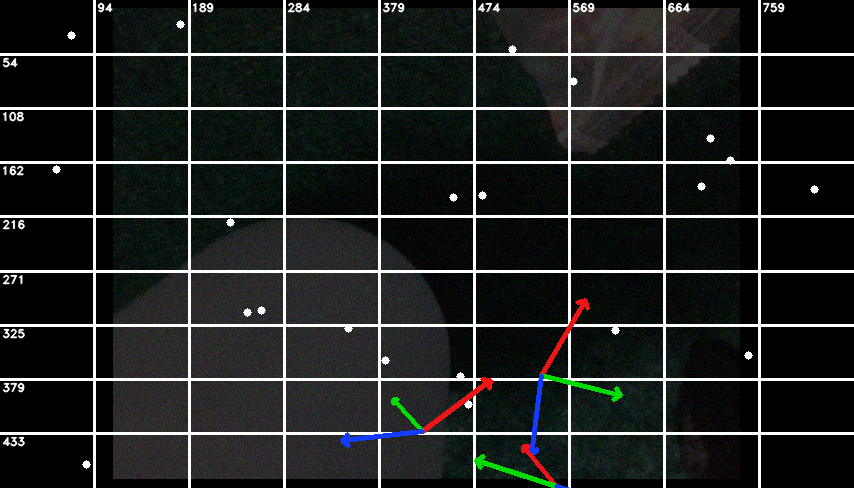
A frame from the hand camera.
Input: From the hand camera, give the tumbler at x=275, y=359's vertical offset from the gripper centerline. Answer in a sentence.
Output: Move 2.4 cm up.
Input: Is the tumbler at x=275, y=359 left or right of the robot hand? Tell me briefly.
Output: Left, as far as I can tell.
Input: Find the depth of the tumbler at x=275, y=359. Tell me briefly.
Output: Depth: 9.1 cm.
